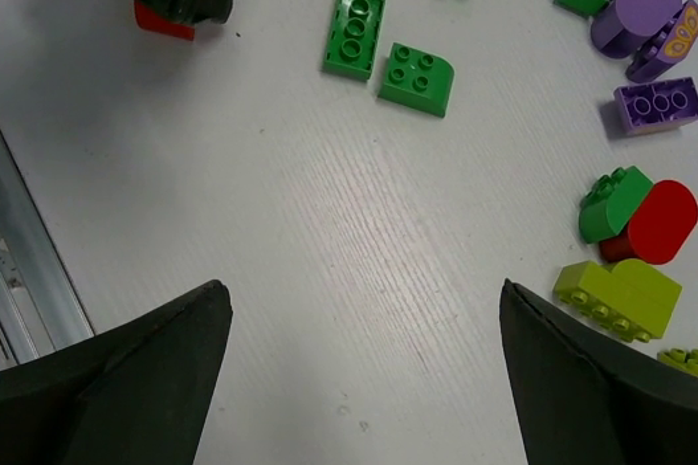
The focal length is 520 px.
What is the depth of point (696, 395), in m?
0.072
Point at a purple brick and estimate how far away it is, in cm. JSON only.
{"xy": [654, 107], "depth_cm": 36.3}
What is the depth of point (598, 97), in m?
0.381
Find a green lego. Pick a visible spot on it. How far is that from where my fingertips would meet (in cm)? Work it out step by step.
Where the fingertips would meet: at (363, 293), depth ≈ 14.9 cm
Green lego: at (360, 3), depth ≈ 34.9 cm
Forward = object depth - fingertip depth = 34.9 - 14.9 = 20.0 cm
Right of the fingertips ≈ -1.1 cm
Down from the fingertips ≈ -17.3 cm
Distance = √(forward² + right² + down²) = √(20.0² + (-1.1)² + (-17.3)²) = 26.5 cm
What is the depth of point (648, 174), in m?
0.377
